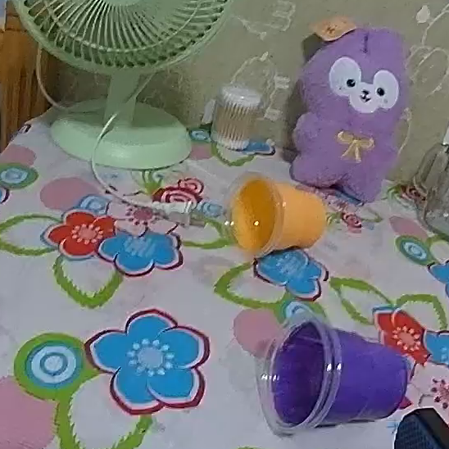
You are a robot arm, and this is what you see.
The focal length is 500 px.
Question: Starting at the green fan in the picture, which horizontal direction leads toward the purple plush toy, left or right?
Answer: right

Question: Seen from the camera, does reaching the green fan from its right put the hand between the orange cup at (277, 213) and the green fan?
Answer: yes

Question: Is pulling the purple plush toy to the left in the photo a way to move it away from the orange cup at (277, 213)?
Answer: no

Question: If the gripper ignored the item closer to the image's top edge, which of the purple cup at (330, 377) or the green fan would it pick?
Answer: the purple cup

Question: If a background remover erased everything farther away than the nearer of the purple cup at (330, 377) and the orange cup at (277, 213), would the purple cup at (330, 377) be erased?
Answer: no

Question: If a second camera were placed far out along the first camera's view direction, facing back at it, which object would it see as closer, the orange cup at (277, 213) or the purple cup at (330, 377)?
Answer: the orange cup

